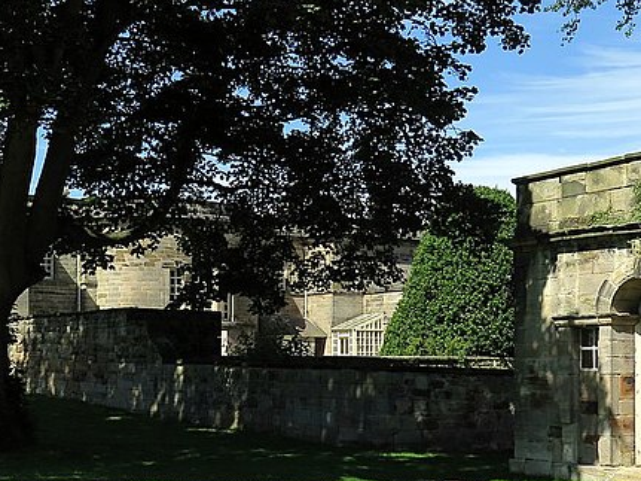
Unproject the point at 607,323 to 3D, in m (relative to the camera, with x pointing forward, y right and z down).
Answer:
(16.17, 3.89, 1.13)

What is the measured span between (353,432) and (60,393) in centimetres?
1200

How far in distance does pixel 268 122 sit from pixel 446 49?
10.6 feet

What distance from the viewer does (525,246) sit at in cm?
1746

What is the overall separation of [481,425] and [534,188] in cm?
556

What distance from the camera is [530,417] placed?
56.0ft

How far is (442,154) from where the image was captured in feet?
64.7

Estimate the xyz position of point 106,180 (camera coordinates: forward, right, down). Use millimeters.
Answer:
(21552, -3924, -1090)

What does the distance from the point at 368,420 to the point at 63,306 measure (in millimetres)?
25181

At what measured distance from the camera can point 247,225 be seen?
22.0 metres

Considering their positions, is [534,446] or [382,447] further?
[382,447]

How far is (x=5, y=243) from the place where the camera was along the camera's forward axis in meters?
17.7

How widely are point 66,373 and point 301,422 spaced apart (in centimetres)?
1022

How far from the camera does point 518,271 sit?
17635 millimetres

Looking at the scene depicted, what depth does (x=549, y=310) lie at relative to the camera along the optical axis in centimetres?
1701

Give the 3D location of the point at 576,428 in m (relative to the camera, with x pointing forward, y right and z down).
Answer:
(16.55, 3.54, 2.60)

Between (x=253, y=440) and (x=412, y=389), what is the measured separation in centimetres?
330

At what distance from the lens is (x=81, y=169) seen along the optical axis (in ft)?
69.5

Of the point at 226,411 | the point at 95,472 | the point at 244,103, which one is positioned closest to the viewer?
the point at 95,472

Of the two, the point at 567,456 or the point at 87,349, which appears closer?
the point at 567,456

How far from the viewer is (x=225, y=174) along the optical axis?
21.5 m

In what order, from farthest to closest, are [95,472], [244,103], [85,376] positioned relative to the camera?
1. [85,376]
2. [244,103]
3. [95,472]

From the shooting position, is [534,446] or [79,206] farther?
[79,206]
